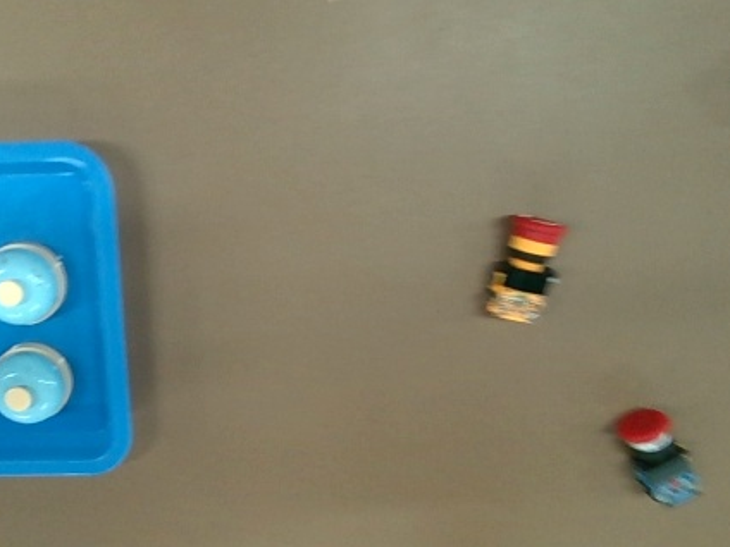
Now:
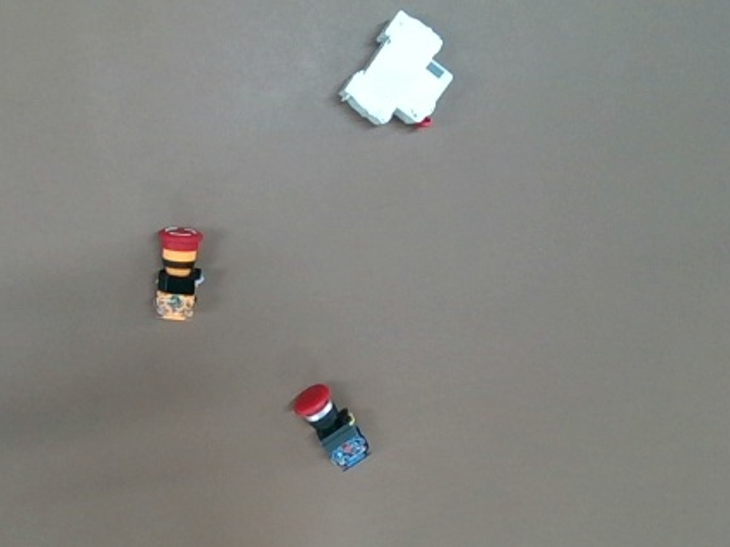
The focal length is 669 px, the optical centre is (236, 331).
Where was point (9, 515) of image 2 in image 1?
[261, 521]
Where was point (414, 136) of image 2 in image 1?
out of view
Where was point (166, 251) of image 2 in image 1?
[521, 241]
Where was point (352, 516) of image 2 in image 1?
out of view
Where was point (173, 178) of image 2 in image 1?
[534, 156]
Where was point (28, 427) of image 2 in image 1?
[305, 426]
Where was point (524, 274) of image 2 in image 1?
out of view
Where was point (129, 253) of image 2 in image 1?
[467, 238]
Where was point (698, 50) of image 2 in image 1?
out of view
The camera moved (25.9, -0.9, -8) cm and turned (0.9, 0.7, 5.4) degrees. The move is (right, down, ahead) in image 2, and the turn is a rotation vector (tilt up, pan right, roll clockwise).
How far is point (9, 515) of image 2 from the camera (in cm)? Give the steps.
In image 1: (261, 521)
Lens distortion: small
With the camera's turn undone = (261, 521) rotated by (-0.9, -0.7, -5.4) degrees = (271, 529)
Disparity in x = 271 - 9 = 262 px
Pixels from centre = 271 - 236 = 35 px
Depth = (focal length * move right - pixels from centre * move ahead) / disparity = (669 * 25.9 - 35 * (-8)) / 262 = (17327.1 - (-280)) / 262 = 17607.1 / 262 = 67.2 cm
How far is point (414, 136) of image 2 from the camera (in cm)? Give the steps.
In image 1: out of view, so can't triangulate
Estimated depth: about 57.1 cm
